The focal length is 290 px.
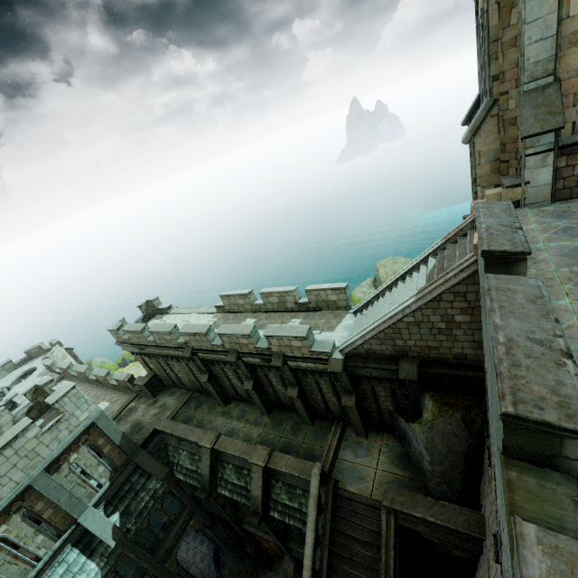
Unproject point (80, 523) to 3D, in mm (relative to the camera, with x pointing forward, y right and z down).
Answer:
(14367, -10349, 11651)

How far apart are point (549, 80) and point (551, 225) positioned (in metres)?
3.88

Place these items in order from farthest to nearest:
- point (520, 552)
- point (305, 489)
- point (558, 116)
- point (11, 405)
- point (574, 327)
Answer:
1. point (11, 405)
2. point (305, 489)
3. point (558, 116)
4. point (574, 327)
5. point (520, 552)

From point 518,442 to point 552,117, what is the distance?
9172 millimetres

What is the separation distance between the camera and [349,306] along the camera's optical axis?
47.6ft

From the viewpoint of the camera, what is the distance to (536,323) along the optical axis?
3.35 metres

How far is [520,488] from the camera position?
2.78 m

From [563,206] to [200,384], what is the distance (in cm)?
2012

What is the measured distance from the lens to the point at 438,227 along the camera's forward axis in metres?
75.9

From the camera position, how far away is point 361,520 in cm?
1154

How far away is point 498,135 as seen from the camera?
31.2ft

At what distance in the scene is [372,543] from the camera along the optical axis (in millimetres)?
11031

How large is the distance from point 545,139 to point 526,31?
2776 mm

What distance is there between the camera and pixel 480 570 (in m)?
9.92

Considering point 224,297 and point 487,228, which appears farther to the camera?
point 224,297

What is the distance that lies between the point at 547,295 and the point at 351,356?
8.54 metres

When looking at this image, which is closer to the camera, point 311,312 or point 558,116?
point 558,116

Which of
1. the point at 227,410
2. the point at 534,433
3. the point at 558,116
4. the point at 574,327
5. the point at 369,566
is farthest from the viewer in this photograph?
the point at 227,410

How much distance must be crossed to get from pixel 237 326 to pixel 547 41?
46.4 ft

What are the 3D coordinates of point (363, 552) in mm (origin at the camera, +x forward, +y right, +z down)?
(11094, 2860, 10106)

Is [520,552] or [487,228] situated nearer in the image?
[520,552]

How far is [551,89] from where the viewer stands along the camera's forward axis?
25.5 feet

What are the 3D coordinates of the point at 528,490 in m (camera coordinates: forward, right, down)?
(2.75, 2.28, 1.92)
